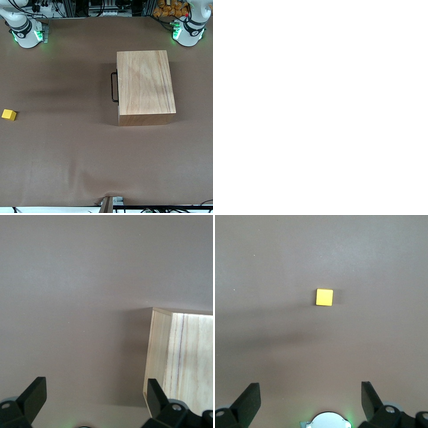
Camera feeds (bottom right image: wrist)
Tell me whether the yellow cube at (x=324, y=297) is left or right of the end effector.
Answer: right
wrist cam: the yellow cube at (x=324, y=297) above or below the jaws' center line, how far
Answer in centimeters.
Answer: up: 9
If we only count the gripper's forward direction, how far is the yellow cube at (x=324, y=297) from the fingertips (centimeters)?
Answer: 39
